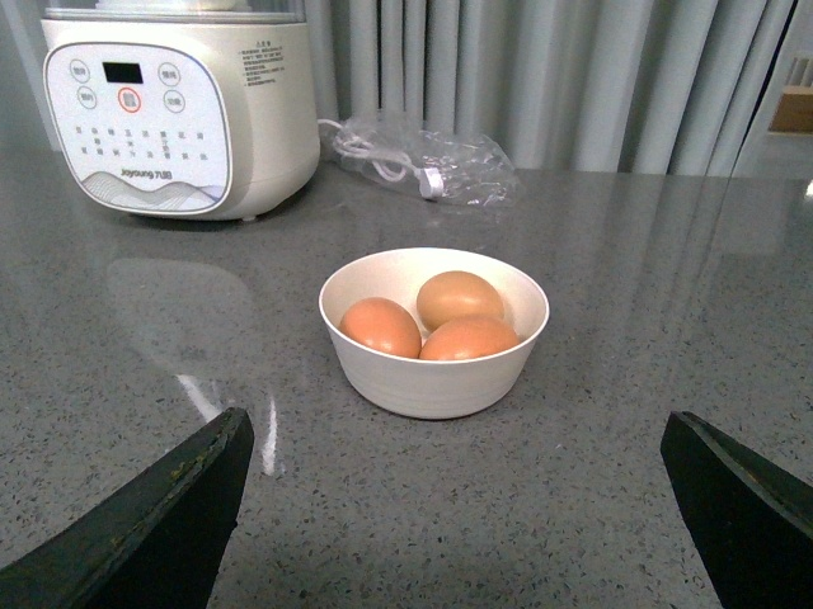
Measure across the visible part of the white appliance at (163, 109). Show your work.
Real size ≈ 22.4 cm
Opposite edges: (51, 109), (314, 109)
Size in the image = 314 - 51 = 263 px
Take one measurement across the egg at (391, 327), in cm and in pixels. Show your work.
Real size ≈ 4.2 cm
Opposite edges: (346, 312), (421, 337)
Size in the image = sqrt((421 - 346)^2 + (337 - 312)^2) = 79 px
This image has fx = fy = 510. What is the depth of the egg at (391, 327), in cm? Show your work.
Distance from the camera = focal length * real size / size in the image = 510 * 4.2 / 79 = 27.1 cm
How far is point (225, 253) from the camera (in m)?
0.428
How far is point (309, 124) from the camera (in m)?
0.511
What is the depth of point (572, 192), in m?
0.602
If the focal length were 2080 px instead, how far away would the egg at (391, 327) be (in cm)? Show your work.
Distance from the camera = focal length * real size / size in the image = 2080 * 4.2 / 79 = 110.6 cm
